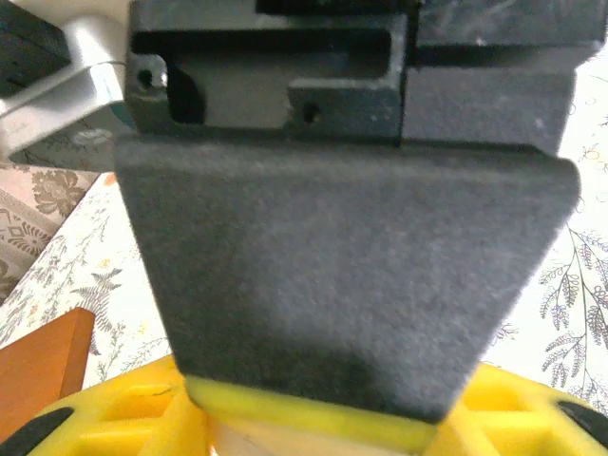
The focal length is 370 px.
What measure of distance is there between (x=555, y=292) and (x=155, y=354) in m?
0.265

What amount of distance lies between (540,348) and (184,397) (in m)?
0.172

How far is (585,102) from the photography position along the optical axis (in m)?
0.240

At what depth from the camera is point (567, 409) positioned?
6.0 centimetres

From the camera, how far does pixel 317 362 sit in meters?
0.049

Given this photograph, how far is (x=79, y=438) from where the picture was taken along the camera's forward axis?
5.4cm

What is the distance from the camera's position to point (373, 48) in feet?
0.127

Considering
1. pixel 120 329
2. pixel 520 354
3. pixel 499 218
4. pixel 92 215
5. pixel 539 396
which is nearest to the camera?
pixel 499 218

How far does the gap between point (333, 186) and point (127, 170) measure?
0.076 ft

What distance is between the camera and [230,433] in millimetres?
63

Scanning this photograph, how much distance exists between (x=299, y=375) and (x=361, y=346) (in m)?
0.010

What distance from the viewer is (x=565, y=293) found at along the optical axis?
181 mm

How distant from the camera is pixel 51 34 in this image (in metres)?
0.076

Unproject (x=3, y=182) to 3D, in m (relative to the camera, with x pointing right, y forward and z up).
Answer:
(-0.369, 0.444, 0.055)

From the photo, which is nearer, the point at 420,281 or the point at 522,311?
the point at 420,281

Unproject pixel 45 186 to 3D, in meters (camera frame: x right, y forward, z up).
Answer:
(-0.344, 0.481, 0.055)

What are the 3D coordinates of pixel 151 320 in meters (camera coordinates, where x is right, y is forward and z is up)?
(-0.128, 0.302, -0.075)

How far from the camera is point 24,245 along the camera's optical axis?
0.463 metres

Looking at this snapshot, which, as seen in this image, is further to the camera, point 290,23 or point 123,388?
point 123,388

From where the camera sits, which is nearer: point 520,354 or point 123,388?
point 123,388

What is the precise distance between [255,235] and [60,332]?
0.357m

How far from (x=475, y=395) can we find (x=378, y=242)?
45 millimetres

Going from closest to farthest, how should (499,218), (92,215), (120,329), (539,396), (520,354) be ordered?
(499,218)
(539,396)
(520,354)
(120,329)
(92,215)
